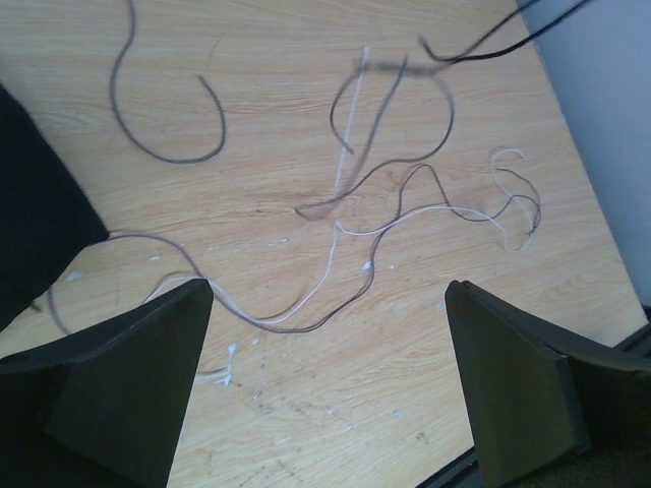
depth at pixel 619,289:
0.689 meters
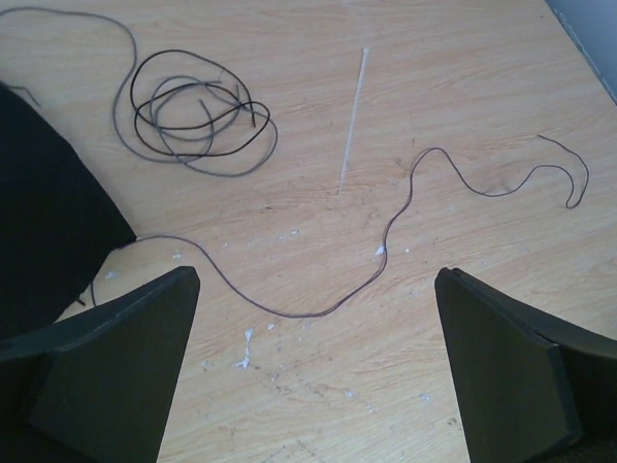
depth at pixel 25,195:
0.375 meters
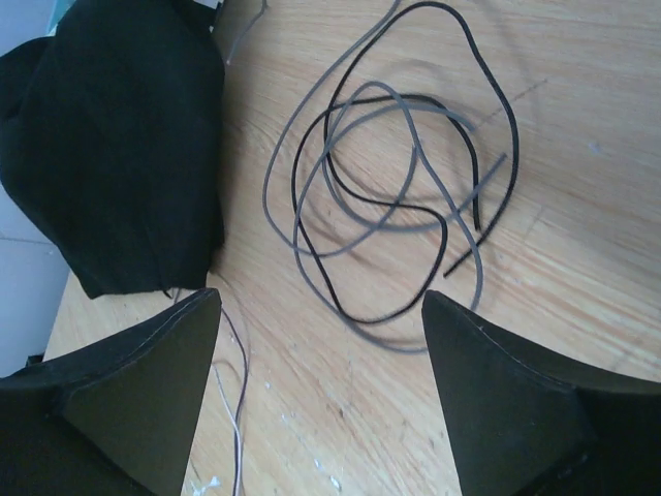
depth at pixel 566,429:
0.062 meters
